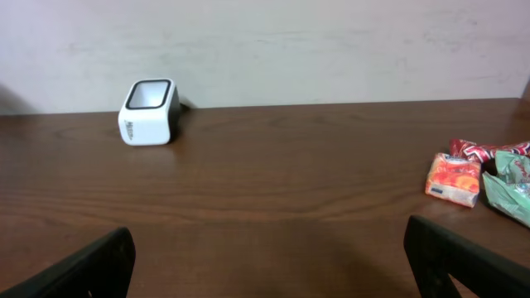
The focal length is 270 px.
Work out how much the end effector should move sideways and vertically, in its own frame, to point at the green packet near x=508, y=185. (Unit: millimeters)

Right 272 millimeters, down 90 millimeters

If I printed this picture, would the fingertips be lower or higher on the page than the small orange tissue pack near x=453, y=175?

Lower

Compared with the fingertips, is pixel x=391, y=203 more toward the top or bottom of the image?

Top

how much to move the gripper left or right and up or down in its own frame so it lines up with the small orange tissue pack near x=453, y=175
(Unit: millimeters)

Right 239 millimeters, down 99 millimeters

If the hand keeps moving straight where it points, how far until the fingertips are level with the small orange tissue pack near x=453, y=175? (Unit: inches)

8.7 inches

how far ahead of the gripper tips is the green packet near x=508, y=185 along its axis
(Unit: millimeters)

182 millimeters

